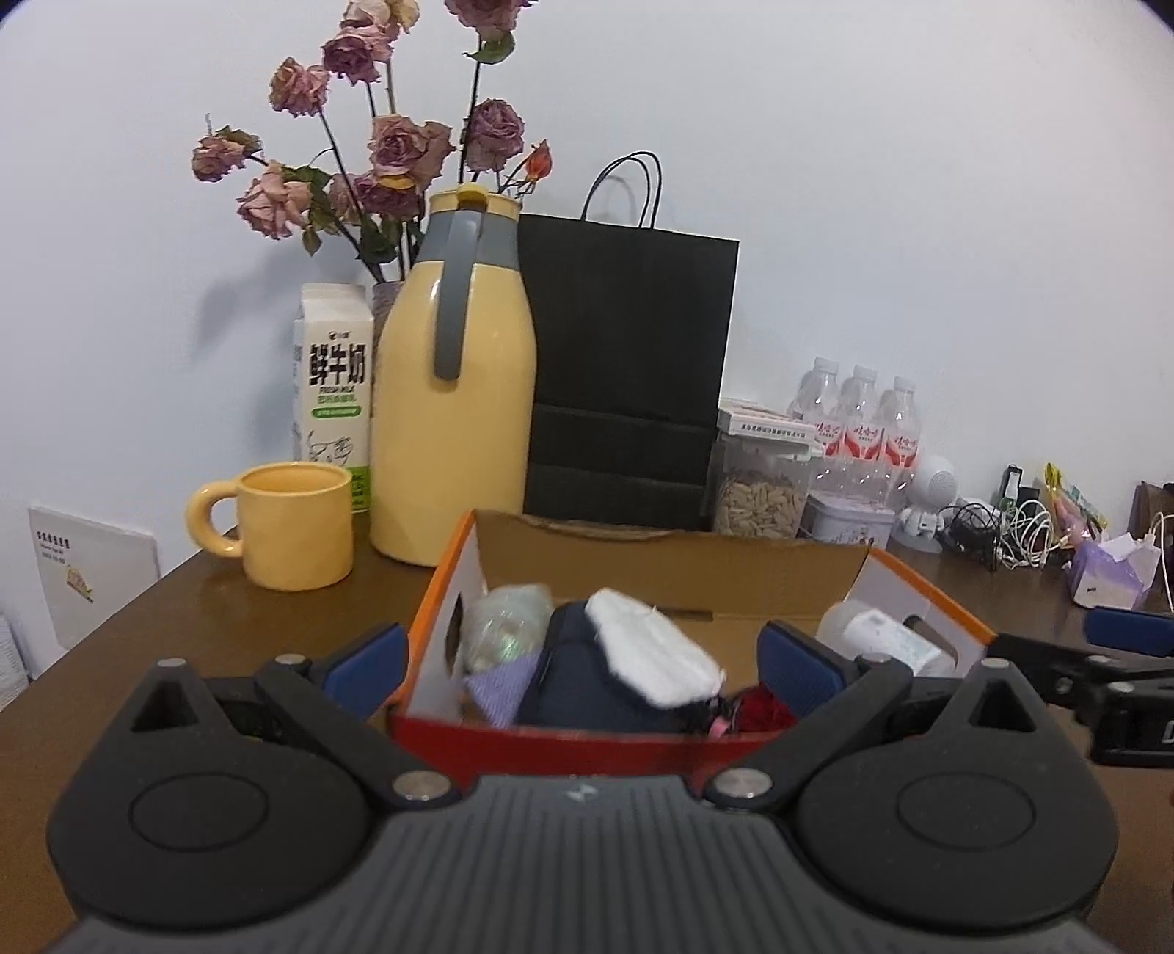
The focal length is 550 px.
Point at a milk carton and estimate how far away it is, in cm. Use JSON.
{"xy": [336, 326], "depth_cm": 47.3}
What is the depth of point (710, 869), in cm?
4.5
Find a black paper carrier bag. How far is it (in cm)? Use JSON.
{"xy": [629, 310], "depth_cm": 53.9}
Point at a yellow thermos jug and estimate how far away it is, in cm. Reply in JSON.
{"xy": [454, 379], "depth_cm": 39.4}
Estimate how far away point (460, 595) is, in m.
0.306
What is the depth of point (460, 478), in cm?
42.7
